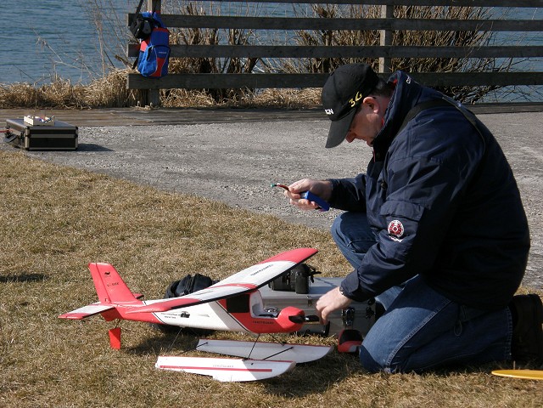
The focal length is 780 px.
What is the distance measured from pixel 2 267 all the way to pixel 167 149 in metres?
4.26

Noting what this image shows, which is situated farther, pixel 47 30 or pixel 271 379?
pixel 47 30

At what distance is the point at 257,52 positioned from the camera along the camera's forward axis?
12.1 m

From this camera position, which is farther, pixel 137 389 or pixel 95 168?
pixel 95 168

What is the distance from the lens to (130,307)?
3996 millimetres

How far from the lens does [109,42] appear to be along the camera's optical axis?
52.3 ft

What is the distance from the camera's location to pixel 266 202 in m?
7.02

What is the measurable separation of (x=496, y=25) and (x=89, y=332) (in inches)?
448

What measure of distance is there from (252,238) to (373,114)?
2.52 m

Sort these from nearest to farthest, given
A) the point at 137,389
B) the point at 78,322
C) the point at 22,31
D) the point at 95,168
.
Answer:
1. the point at 137,389
2. the point at 78,322
3. the point at 95,168
4. the point at 22,31

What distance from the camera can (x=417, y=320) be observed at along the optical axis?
3623mm

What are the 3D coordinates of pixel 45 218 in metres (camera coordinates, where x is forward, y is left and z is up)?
(6.21, 1.80, -0.11)

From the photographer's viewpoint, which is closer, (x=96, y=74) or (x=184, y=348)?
(x=184, y=348)

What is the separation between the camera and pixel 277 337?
13.8 ft

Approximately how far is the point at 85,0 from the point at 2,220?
22.9 metres

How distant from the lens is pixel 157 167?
8.29 meters

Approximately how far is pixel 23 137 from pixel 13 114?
2.25 m

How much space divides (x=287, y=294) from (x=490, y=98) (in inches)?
455

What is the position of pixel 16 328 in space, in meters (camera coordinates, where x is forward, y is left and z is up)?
(4.18, 1.36, -0.67)

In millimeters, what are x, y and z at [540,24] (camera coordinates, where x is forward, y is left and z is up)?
(13648, -4713, 3140)

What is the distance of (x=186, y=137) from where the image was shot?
32.5ft

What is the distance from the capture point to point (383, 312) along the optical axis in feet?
13.7

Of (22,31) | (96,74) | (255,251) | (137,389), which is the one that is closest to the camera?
(137,389)
